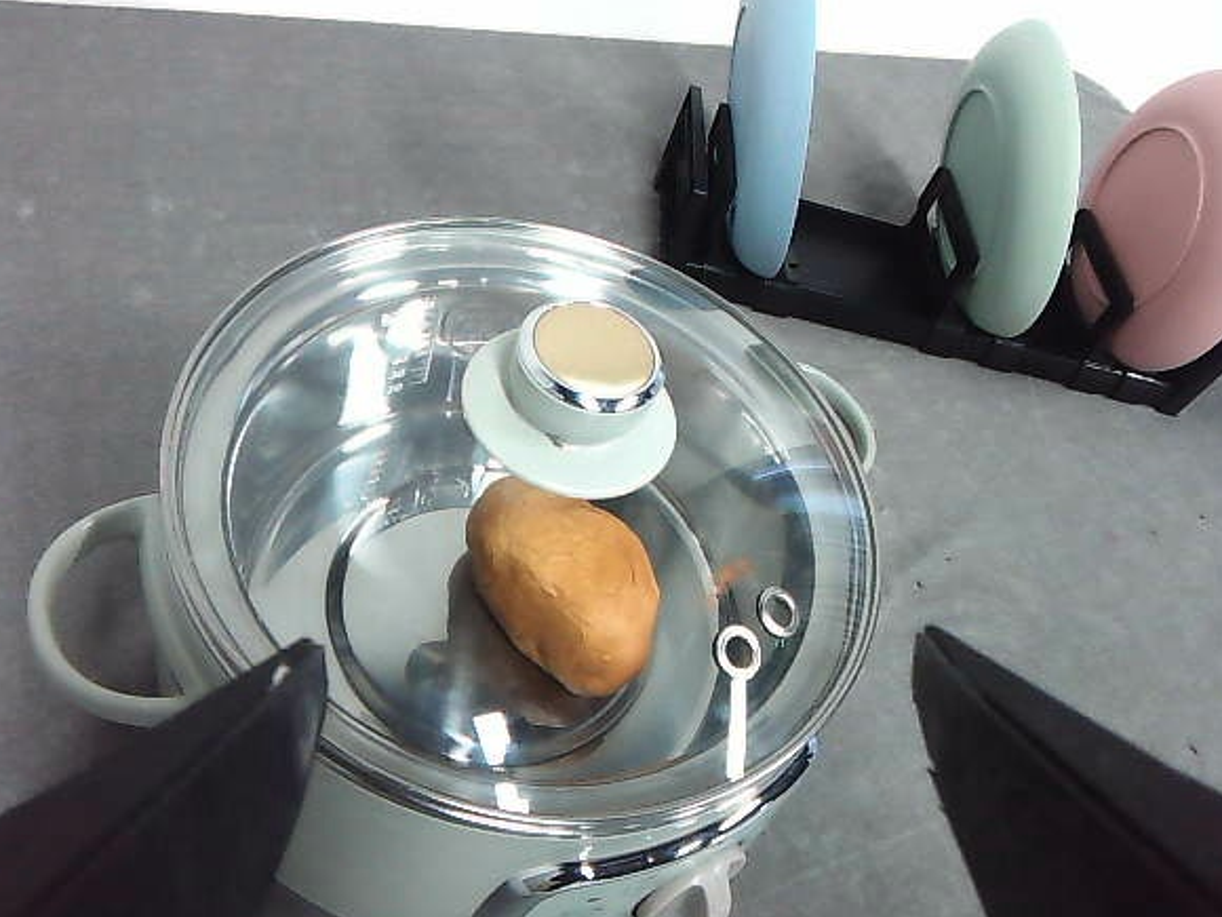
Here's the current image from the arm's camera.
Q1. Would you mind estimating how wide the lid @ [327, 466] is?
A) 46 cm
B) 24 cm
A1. B)

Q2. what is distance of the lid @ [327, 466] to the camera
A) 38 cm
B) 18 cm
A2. A)

